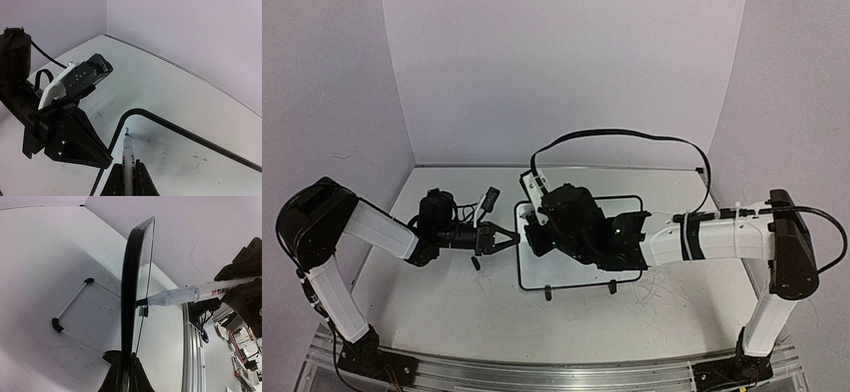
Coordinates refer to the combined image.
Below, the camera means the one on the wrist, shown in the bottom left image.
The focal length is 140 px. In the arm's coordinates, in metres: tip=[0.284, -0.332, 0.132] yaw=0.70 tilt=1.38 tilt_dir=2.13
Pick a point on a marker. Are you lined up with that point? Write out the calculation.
Marker: pixel (184, 294)
Going straight down, the gripper lands at: (75, 384)
Offset right in the image ~ -0.007 m, after correcting for the viewing angle (in raw pixels, the point is right of the landing spot)
Offset up in the image ~ 0.013 m
Image right, in the arm's axes = (cos(yaw), sin(yaw)) = (cos(0.70), sin(0.70)) = (0.765, 0.644)
Image up, in the arm's axes = (-sin(yaw), cos(yaw)) = (-0.644, 0.765)
Move = offset right * image right + offset up * image up = -0.007 * (0.765, 0.644) + 0.013 * (-0.644, 0.765) = (-0.014, 0.005) m
Goal = tip + move = (0.284, -0.332) + (-0.014, 0.005) = (0.270, -0.327) m
Length of the move = sqrt((-0.014)**2 + 0.005**2) = 0.015 m
Lined up (within 0.02 m)? 0.015 < 0.02, so yes
